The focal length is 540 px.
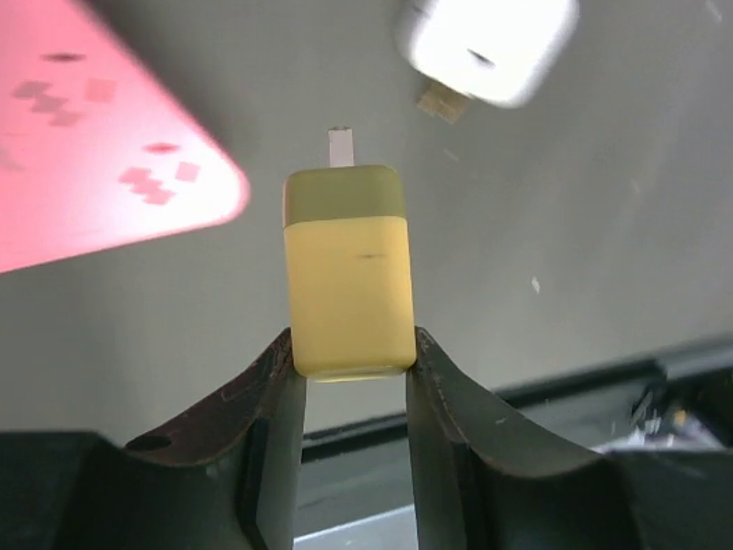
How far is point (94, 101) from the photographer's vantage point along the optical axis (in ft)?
0.575

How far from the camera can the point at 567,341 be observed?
456mm

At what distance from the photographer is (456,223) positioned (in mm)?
319

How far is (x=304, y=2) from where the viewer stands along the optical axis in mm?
209

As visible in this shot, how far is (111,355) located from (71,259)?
69 mm

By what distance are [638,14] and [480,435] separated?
0.272 m

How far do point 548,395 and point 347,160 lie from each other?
0.443m

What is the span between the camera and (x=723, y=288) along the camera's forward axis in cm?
49.6

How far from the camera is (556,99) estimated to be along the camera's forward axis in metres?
0.285

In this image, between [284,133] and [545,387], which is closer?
[284,133]

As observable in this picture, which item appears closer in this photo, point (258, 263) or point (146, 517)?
point (146, 517)

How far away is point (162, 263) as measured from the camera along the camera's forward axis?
0.868ft

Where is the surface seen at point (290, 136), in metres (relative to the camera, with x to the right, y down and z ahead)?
(-0.035, -0.063, 0.245)

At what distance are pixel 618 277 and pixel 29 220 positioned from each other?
0.391 m

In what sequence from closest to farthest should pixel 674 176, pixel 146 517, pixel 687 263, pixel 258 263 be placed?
pixel 146 517 < pixel 258 263 < pixel 674 176 < pixel 687 263

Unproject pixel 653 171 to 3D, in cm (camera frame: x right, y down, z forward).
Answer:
(18.5, -6.7, 35.1)

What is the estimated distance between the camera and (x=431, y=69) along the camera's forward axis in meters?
0.232

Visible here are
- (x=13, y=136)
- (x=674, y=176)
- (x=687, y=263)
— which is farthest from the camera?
(x=687, y=263)

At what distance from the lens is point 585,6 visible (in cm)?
25.5

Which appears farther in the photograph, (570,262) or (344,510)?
(570,262)

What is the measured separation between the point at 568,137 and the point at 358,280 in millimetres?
235

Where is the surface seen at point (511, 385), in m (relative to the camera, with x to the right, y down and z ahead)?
(0.126, 0.096, 0.473)

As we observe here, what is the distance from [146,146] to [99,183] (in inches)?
0.85
